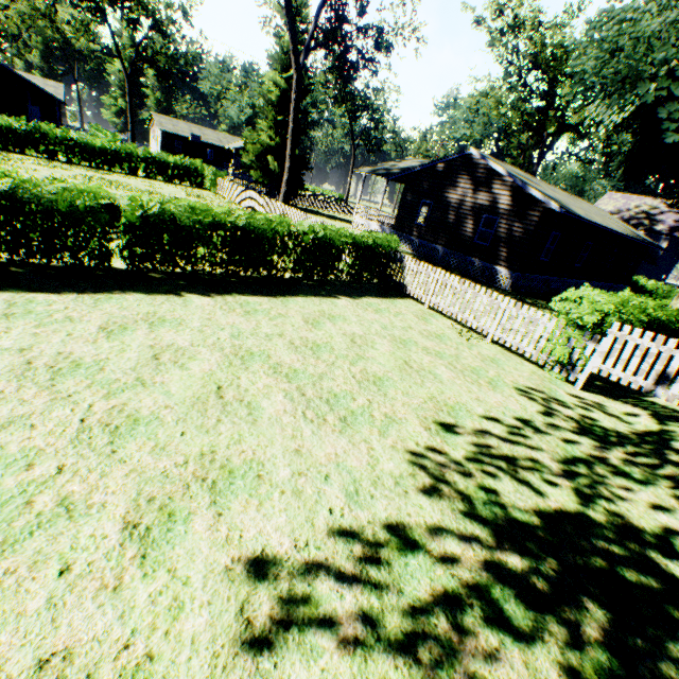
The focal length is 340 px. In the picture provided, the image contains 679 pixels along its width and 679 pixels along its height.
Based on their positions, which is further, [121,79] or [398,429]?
[121,79]

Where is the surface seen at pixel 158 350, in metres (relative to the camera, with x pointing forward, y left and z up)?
(5.58, 2.97, -0.18)

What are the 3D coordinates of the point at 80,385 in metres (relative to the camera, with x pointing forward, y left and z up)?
(4.42, 3.38, -0.60)

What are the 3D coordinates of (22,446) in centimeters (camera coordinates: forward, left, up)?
(345, 322, -108)

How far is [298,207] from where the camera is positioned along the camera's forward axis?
36.7 m

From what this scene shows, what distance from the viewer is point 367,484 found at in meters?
4.05

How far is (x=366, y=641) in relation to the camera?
2.63 meters

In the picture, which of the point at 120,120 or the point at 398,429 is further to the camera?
the point at 120,120

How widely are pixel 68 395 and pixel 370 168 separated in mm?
28611

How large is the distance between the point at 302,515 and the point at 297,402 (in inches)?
75.3

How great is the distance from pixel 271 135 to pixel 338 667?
118 ft

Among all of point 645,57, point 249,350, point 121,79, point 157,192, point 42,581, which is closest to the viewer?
point 42,581

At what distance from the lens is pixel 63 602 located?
2420 mm

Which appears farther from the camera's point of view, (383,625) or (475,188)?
(475,188)

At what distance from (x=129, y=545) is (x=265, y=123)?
117 ft

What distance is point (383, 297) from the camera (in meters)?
11.8

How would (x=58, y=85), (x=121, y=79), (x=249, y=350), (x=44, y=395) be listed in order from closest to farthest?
(x=44, y=395) < (x=249, y=350) < (x=58, y=85) < (x=121, y=79)

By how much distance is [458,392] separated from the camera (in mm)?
6727

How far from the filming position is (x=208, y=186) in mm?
28625

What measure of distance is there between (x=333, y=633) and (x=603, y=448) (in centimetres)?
588

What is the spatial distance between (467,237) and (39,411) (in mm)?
21330

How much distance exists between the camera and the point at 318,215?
33250mm

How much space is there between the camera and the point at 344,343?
7555 millimetres
